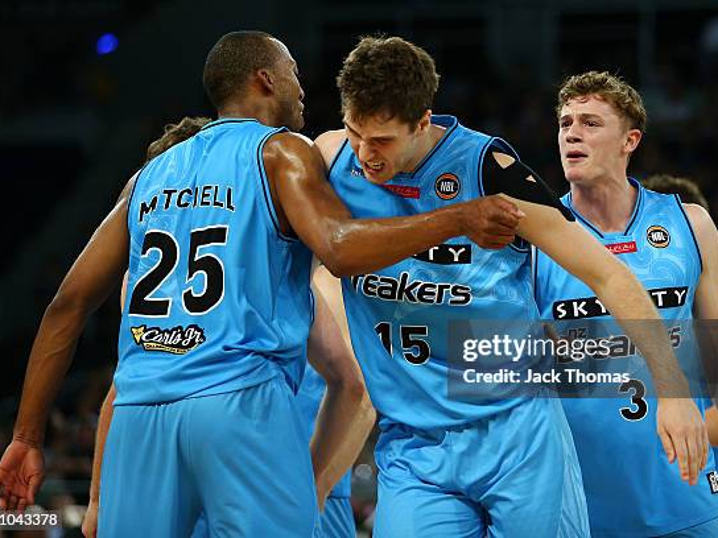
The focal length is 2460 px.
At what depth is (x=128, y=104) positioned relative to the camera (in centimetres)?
3546

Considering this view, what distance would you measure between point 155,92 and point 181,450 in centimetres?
2786

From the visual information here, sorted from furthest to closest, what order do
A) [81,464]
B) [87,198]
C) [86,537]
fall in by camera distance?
[87,198] → [81,464] → [86,537]

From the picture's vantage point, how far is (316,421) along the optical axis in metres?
9.52

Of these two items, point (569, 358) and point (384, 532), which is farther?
point (569, 358)

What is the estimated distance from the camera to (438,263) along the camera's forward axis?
8.14 meters

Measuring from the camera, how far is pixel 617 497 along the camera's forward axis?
31.8 ft

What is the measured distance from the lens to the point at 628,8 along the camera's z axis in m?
31.9

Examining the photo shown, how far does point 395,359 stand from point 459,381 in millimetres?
280

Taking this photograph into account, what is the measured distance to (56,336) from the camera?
8538 mm

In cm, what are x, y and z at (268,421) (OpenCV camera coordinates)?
(-28, 48, 776)

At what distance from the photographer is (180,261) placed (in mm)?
7891

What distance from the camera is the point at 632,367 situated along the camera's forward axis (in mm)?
9728

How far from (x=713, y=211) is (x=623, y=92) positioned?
1446cm

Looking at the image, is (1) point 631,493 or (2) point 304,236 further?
(1) point 631,493

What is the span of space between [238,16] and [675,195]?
24250 millimetres

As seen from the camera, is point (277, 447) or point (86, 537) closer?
point (277, 447)

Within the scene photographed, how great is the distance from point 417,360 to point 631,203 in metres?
2.30

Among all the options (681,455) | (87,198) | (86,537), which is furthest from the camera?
(87,198)

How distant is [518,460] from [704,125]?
63.0 ft

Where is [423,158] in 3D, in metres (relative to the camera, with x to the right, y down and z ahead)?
(0.21, -0.37, 8.22)

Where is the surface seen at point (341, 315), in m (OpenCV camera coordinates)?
(-0.07, 0.18, 9.30)

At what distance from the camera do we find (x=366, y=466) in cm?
1745
